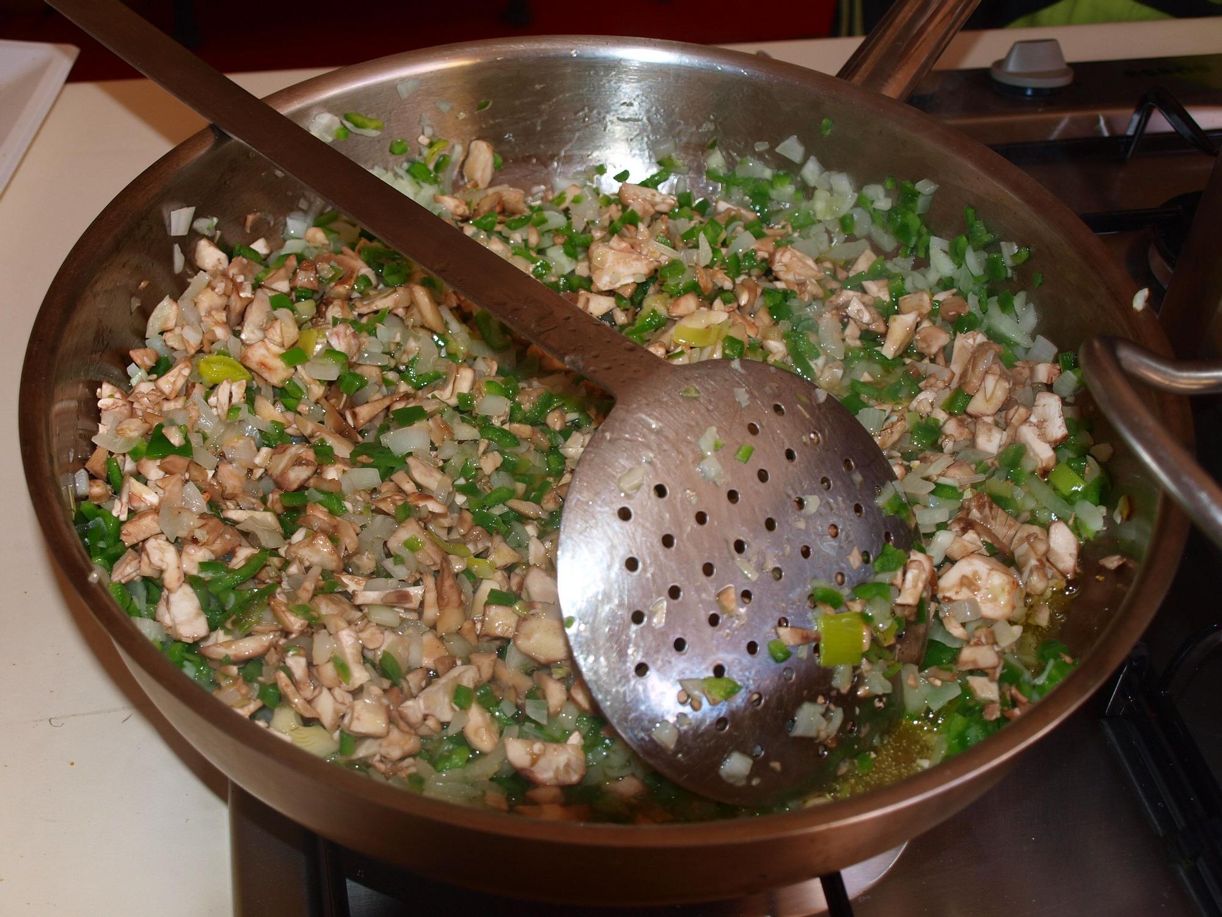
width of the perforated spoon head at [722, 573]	4 inches
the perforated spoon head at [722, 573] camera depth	17 inches
